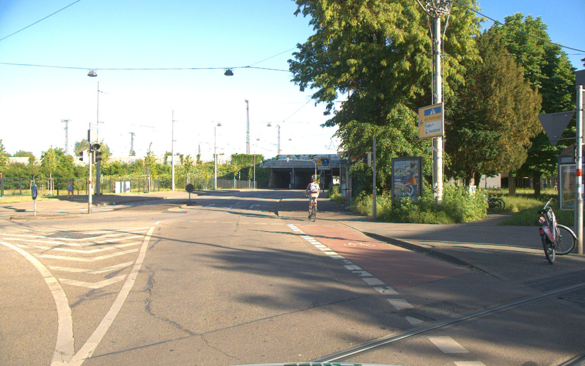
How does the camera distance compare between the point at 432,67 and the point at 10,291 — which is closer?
the point at 10,291

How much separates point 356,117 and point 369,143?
1788 millimetres

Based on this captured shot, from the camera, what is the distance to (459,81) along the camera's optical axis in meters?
25.9

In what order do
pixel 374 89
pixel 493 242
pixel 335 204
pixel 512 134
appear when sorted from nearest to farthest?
pixel 493 242 < pixel 374 89 < pixel 512 134 < pixel 335 204

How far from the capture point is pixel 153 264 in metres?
9.08

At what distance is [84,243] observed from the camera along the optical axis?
38.0 feet

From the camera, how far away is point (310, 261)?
9.68m

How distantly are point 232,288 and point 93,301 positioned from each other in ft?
6.07

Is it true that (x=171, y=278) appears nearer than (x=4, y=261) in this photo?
Yes

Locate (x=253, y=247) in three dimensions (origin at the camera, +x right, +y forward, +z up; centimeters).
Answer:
(-105, 1181, -154)

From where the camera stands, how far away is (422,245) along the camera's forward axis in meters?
11.8

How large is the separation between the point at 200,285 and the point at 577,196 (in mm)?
18670

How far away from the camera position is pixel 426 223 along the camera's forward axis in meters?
18.9

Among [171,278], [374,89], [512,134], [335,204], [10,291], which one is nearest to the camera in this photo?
[10,291]

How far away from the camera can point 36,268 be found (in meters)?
8.56

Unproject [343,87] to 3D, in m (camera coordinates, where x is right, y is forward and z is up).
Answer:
(2.80, 29.66, 5.28)

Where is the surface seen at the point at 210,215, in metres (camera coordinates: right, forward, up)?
(-4.29, 24.39, -1.66)

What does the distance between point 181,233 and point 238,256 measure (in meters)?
5.04

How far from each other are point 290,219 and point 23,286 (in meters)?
15.6

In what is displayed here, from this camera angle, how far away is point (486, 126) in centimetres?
2755

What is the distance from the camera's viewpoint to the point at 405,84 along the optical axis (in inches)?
962

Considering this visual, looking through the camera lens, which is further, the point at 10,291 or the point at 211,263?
the point at 211,263

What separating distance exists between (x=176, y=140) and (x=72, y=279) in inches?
2322
